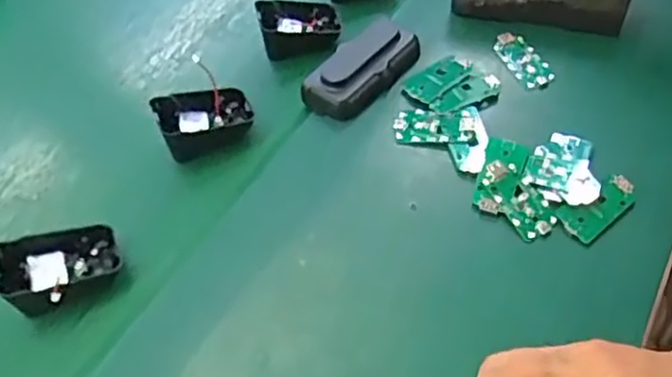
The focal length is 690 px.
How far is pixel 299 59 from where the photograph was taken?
0.608 metres

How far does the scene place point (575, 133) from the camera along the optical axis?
0.527 meters

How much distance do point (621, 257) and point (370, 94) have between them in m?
0.236

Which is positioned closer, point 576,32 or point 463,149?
point 463,149

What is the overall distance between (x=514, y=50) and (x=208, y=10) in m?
0.288

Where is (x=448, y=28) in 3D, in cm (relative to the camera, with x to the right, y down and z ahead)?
(10.5, -14.9, 62.3)

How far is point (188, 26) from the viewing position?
65.7 cm

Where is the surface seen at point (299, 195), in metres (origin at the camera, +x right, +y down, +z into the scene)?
(-0.023, 0.004, 0.511)

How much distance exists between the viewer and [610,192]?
0.483 metres

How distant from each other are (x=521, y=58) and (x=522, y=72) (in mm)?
16

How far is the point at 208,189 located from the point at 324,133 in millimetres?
96

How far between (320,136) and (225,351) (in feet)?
0.591

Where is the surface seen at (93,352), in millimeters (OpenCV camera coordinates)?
(-147, 103, 480)

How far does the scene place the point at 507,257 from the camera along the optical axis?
1.565 feet

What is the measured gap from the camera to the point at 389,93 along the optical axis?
58.3 centimetres

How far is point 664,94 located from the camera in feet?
1.902

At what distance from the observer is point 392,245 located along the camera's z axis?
489mm

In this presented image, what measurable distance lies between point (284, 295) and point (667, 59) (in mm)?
422

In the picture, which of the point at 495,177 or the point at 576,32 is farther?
the point at 576,32

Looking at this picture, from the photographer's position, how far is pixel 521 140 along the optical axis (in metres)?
0.527
